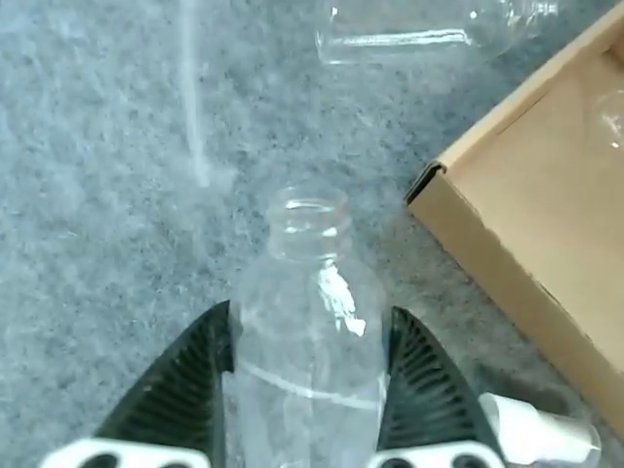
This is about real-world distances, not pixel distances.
line length the point at (577,355) to the point at (148,438):
14.8 centimeters
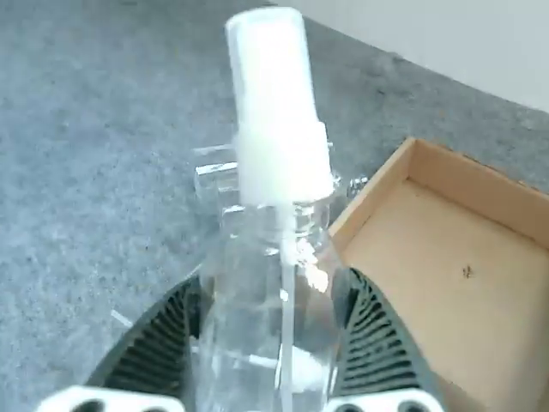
line length the bottle at (273,283) to the point at (153,357):
3.2 centimeters
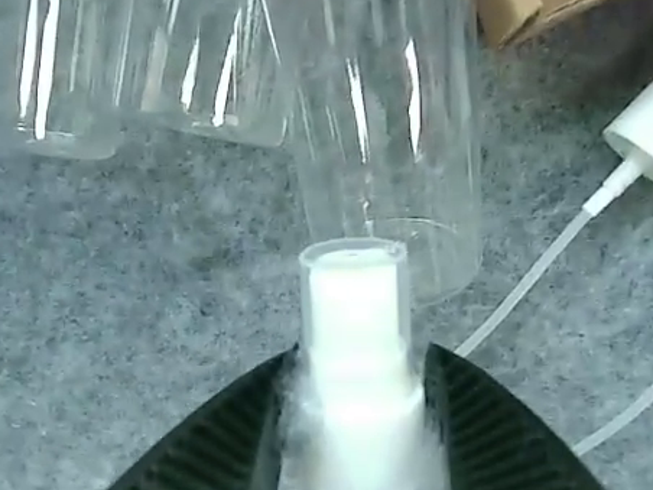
line length the point at (568,427) to the point at (65,364):
15.0 centimeters
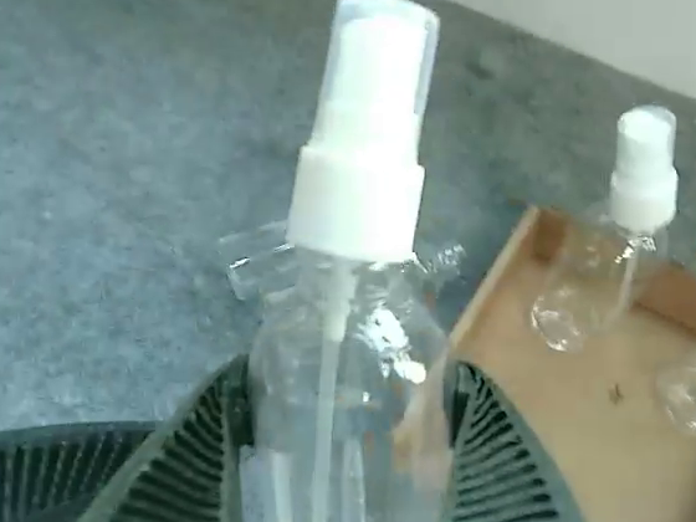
line length the point at (271,102) to the bottle at (342,358):
32.0 centimeters
